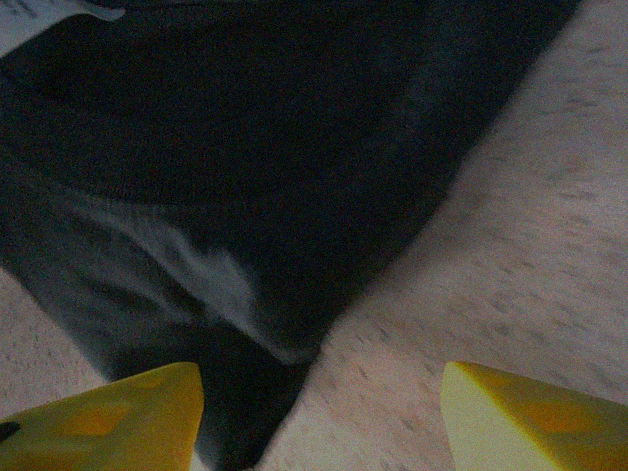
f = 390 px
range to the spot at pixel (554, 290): 11.1 cm.
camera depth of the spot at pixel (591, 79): 10.9 cm.
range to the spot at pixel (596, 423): 6.3 cm.
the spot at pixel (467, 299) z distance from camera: 12.0 cm.
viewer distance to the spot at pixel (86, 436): 6.1 cm.
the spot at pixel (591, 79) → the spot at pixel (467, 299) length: 7.3 cm.
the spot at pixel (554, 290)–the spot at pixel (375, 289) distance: 5.4 cm.
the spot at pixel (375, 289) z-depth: 13.2 cm.
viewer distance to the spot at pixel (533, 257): 11.3 cm.
